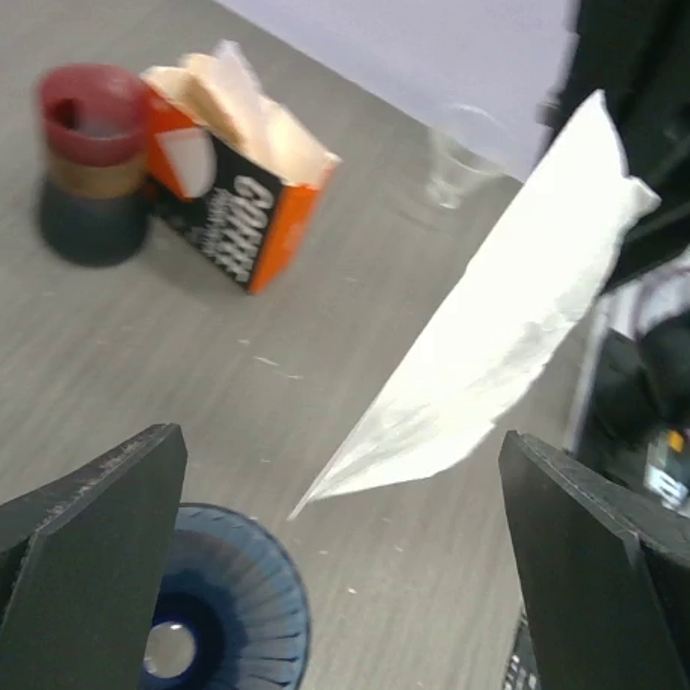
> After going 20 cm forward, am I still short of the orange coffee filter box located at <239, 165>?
Yes.
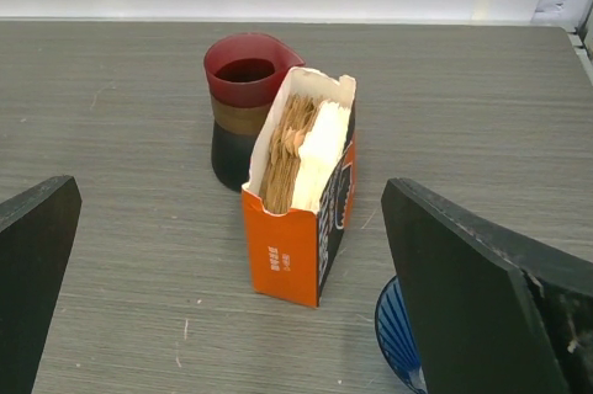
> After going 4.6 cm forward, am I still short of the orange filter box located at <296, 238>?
Yes.
